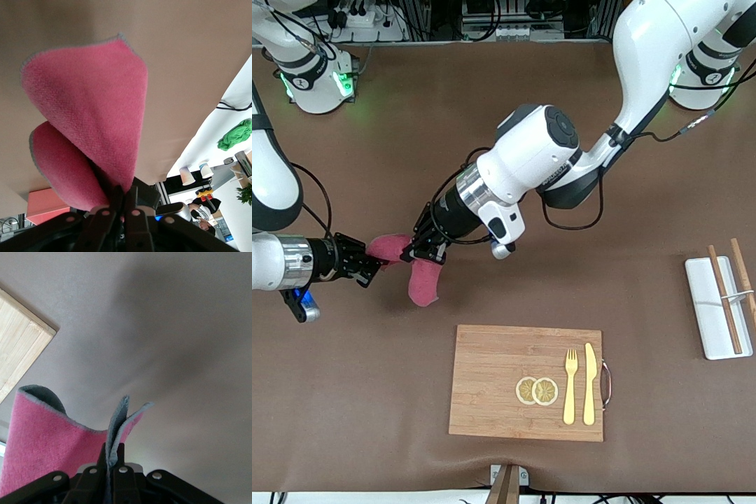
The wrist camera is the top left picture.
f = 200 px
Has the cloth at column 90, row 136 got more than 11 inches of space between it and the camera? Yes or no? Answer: no
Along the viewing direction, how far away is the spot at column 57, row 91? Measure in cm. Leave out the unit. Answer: 16
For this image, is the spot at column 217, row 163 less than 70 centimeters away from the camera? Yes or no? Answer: no
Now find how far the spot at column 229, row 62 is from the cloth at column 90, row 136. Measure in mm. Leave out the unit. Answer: 476
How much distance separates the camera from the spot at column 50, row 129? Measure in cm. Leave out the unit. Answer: 18
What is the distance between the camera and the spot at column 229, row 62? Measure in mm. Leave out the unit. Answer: 493
